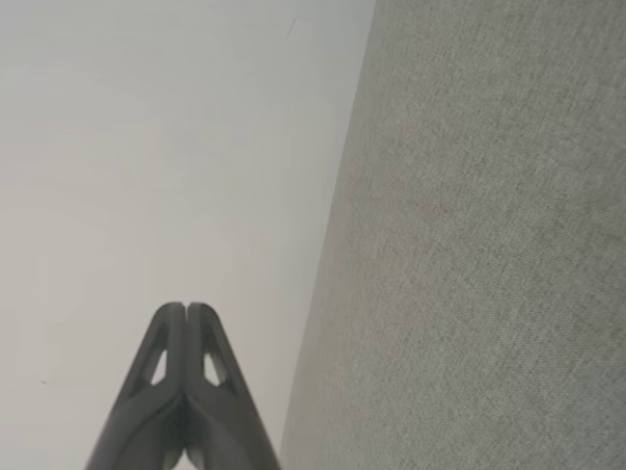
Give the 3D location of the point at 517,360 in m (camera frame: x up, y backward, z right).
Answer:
(-0.044, -0.203, 0.070)

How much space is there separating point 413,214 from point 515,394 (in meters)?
0.099

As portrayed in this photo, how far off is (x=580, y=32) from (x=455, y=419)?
0.155 metres

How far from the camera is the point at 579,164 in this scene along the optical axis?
178mm

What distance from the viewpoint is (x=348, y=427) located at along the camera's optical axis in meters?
0.367

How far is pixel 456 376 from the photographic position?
0.237 metres

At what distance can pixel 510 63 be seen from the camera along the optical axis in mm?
208

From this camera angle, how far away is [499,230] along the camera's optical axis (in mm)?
212

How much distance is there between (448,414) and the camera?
24.3 centimetres

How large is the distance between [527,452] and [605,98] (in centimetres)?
11.9

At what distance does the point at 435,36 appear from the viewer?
26.1 centimetres

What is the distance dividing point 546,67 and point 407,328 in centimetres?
13.8

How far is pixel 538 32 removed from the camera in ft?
0.638

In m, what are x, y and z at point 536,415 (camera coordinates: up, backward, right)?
(-0.061, -0.195, 0.073)

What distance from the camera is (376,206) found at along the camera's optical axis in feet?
1.067

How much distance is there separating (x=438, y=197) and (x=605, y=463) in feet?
0.394

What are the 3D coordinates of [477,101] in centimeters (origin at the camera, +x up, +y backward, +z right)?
(5.3, -22.6, 6.4)
